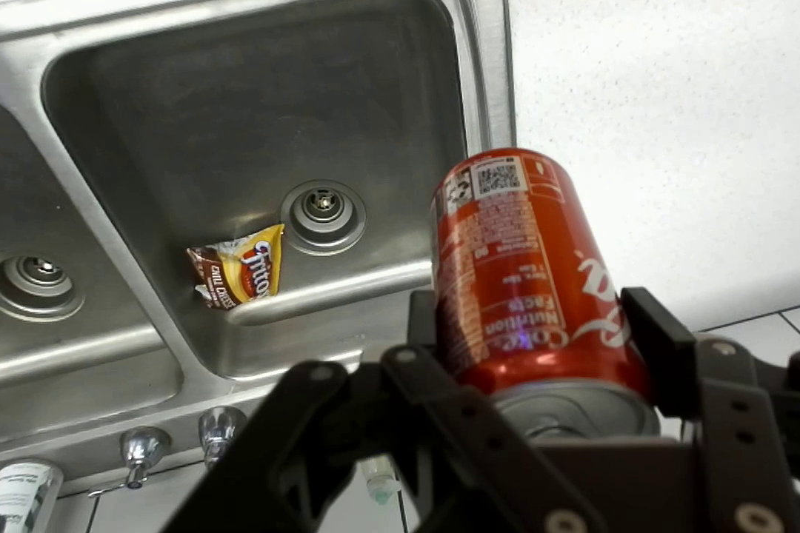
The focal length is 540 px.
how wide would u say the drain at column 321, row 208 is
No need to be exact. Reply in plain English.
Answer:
I'd put it at 11 centimeters.
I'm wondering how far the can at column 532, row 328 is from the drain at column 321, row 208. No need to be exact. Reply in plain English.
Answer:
I get 58 centimeters.
